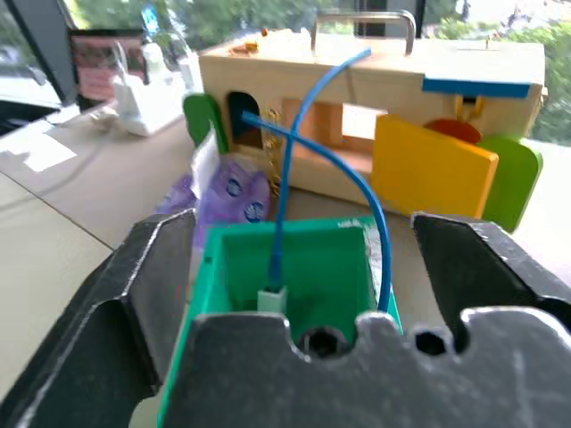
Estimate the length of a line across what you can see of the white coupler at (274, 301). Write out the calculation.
Physical span ≈ 1.9 cm
Edges: (257, 301), (285, 301)
Span in the image = 285 - 257 = 28 px
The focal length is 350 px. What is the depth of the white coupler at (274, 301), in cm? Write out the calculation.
Distance = focal length × physical span / span in the image = 350 × 1.9 / 28 = 23.8 cm
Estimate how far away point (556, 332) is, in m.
0.051
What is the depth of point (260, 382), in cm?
4.6
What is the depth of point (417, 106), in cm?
28.2
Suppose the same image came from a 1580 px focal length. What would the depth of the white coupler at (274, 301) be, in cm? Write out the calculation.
Distance = focal length × physical span / span in the image = 1580 × 1.9 / 28 = 107.2 cm
